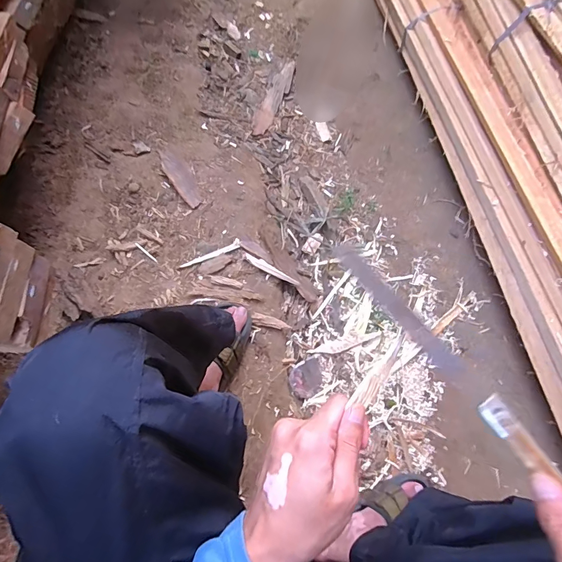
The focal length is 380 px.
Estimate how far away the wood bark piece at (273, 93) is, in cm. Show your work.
Edges: (293, 60), (254, 136)
True span: about 24.0 cm
Span in the image = sqrt((293 - 254)^2 + (136 - 60)^2) = 85 px
Depth = focal length * true span / span in the image = 380 * 24.0 / 85 = 107.3 cm
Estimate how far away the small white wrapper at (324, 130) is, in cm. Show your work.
Edges: (317, 121), (325, 142)
True span: about 6.0 cm
Span in the image = sqrt((325 - 317)^2 + (142 - 121)^2) = 22 px
Depth = focal length * true span / span in the image = 380 * 6.0 / 22 = 103.6 cm
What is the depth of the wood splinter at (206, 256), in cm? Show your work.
Edges: (180, 269), (239, 241)
True span: about 14.0 cm
Span in the image = sqrt((239 - 180)^2 + (269 - 241)^2) = 65 px
Depth = focal length * true span / span in the image = 380 * 14.0 / 65 = 81.8 cm
